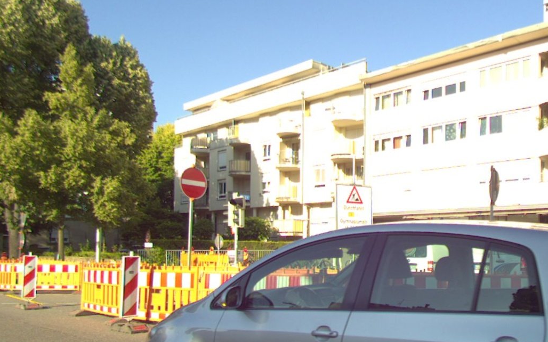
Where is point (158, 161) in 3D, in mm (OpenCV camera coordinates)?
(-12430, -849, 61616)

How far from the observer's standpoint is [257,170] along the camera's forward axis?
45825 mm

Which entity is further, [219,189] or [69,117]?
[219,189]

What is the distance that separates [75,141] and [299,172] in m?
18.9

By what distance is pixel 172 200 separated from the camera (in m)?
60.8

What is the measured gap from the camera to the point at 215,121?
51.7 meters

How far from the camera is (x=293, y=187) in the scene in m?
43.7

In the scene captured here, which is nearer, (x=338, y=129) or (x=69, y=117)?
(x=69, y=117)

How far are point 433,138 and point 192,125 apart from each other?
93.3ft

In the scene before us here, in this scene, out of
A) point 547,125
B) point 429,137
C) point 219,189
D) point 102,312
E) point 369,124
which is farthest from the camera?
point 219,189

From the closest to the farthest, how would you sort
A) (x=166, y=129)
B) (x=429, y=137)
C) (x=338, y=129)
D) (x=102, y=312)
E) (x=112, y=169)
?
(x=102, y=312)
(x=112, y=169)
(x=429, y=137)
(x=338, y=129)
(x=166, y=129)

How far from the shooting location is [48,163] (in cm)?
2903

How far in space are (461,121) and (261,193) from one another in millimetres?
19570

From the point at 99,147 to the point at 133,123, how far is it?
8.31 m

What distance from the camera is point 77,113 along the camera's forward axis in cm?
3233

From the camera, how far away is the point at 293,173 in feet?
144

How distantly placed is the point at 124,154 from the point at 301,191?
13826 mm

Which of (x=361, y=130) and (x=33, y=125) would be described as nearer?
(x=33, y=125)

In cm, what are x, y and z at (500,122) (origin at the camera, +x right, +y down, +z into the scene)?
(1421, -307, 3213)

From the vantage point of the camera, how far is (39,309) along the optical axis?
13788mm

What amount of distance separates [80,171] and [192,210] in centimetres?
2273

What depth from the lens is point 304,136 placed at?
136 ft

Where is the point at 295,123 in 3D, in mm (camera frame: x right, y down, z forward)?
(1885, -3740, 44204)
